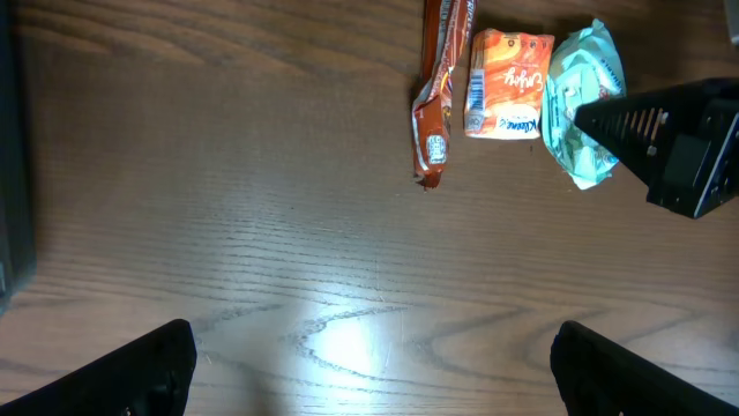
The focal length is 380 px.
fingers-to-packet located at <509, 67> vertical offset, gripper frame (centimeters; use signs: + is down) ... -4.6
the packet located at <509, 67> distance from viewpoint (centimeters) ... 25.8
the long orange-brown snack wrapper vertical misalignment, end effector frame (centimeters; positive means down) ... -7.3
